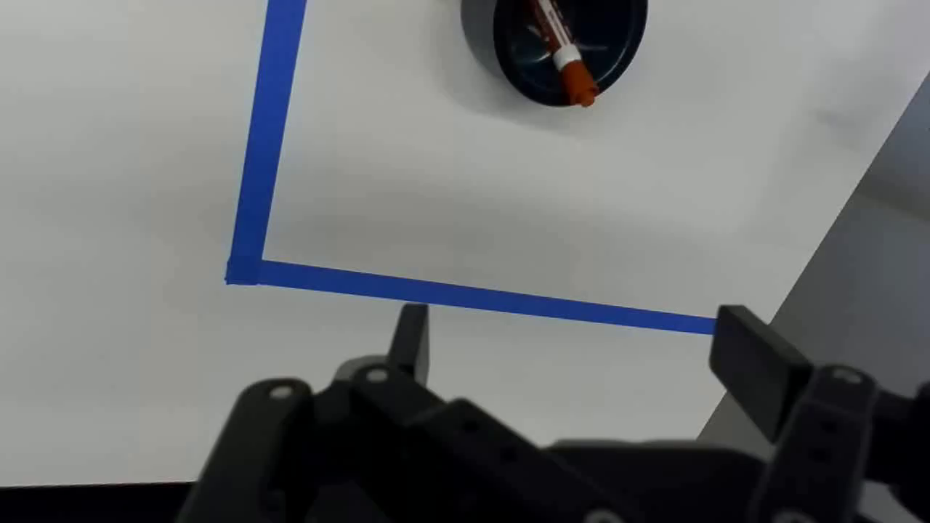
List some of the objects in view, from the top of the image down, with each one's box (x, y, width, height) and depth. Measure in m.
orange marker: [530, 0, 69, 107], 0.334 m
blue tape: [226, 0, 80, 284], 0.408 m
blue tape: [259, 261, 455, 73], 0.453 m

